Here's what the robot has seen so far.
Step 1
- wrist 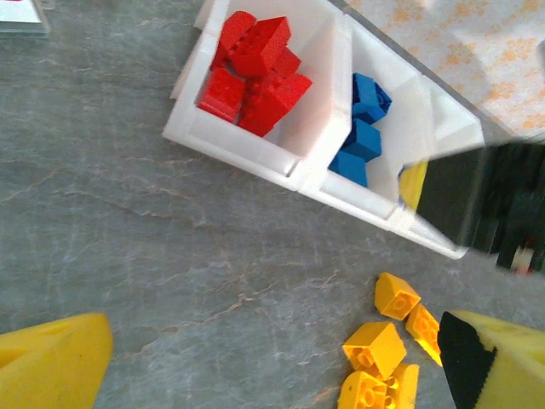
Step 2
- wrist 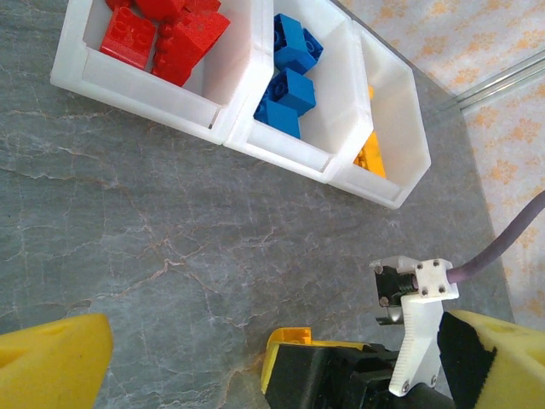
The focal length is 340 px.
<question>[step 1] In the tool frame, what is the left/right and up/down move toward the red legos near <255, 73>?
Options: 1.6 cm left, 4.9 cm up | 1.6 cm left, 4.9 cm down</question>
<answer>1.6 cm left, 4.9 cm up</answer>
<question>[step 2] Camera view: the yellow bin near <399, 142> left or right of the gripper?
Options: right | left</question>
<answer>right</answer>
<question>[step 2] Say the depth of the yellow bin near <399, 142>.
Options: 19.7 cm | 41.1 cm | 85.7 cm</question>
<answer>41.1 cm</answer>
